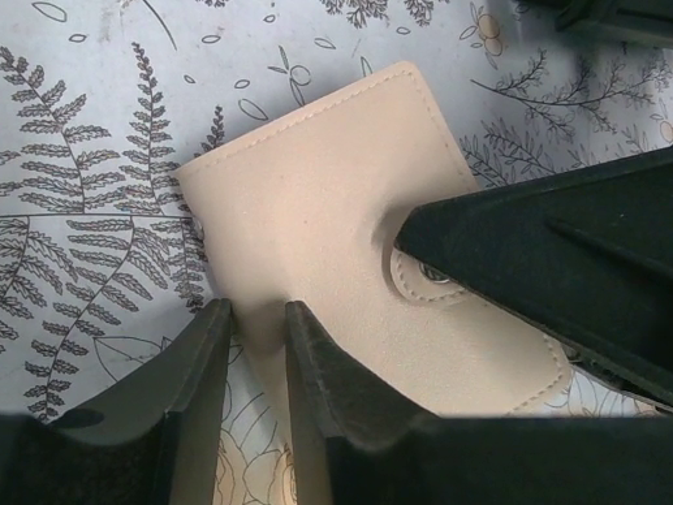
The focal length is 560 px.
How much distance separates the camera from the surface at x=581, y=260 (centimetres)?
14.2
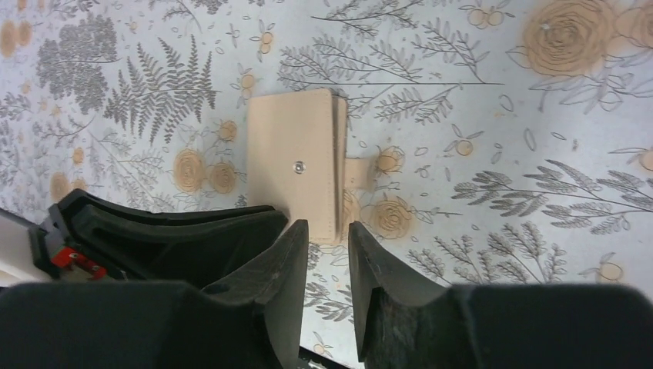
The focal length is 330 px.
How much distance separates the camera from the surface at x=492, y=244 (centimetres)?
19.7
